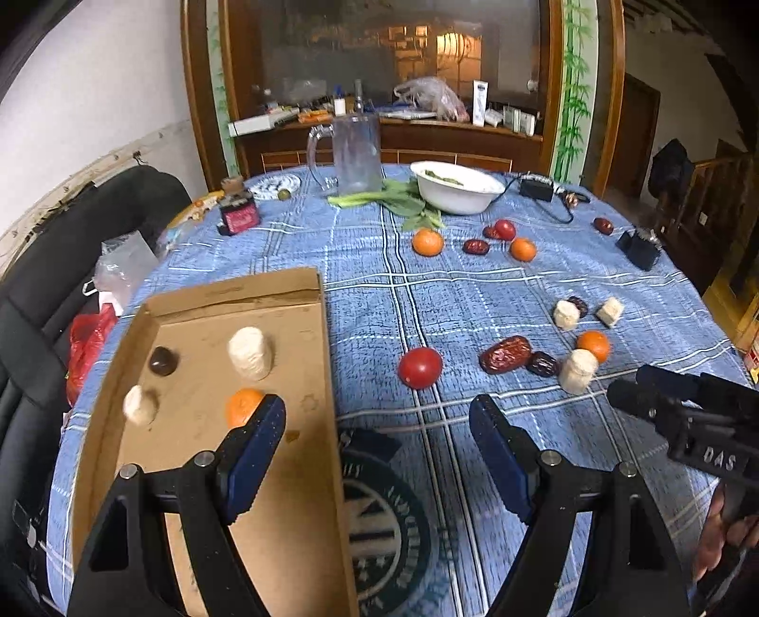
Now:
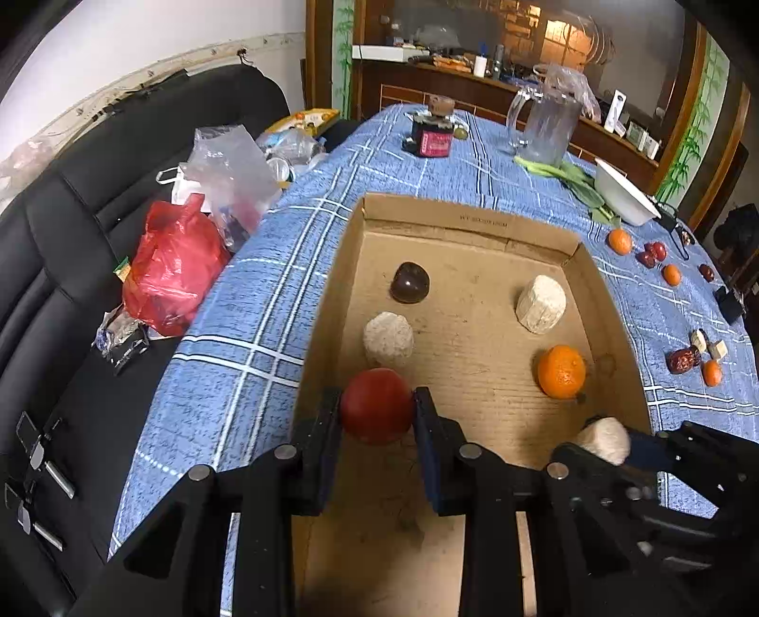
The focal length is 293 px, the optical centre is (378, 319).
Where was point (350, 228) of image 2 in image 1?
[132, 330]
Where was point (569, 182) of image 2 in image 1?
[386, 200]
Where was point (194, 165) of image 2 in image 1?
[100, 279]
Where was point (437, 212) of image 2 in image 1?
[189, 298]
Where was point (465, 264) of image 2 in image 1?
[216, 333]
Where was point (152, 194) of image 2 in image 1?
[83, 304]
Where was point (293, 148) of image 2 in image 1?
hidden
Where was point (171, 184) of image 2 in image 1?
[95, 294]
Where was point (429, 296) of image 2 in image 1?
[178, 368]
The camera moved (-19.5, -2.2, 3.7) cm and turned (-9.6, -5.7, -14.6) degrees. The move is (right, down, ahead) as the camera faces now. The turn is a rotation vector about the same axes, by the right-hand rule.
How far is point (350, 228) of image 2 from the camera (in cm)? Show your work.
Same point in image 1: (132, 330)
Lens distortion: too large to triangulate
Depth by eye ≈ 19.4 cm
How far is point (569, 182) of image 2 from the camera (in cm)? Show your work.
Same point in image 1: (386, 200)
Lens distortion: too large to triangulate
Depth by eye ≈ 35.5 cm
